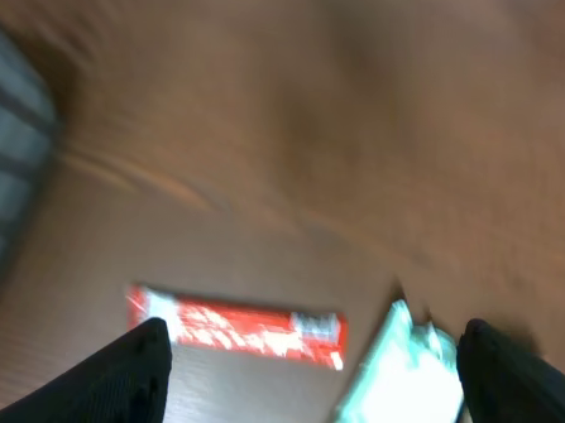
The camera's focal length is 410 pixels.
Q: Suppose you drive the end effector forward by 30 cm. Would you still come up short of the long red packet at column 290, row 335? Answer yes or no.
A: no
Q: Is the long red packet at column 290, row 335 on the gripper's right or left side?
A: Hmm, left.
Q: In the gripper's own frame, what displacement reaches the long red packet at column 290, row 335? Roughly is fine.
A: It's 2 cm left, 15 cm down and 16 cm forward in the gripper's frame.
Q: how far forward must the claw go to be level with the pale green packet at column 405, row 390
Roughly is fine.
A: Approx. 14 cm.
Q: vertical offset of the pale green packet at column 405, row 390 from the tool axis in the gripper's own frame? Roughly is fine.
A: It's 20 cm down in the gripper's frame.
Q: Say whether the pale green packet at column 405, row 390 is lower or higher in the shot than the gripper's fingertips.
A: The pale green packet at column 405, row 390 is lower in the shot.
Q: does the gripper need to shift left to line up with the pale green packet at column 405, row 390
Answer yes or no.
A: no
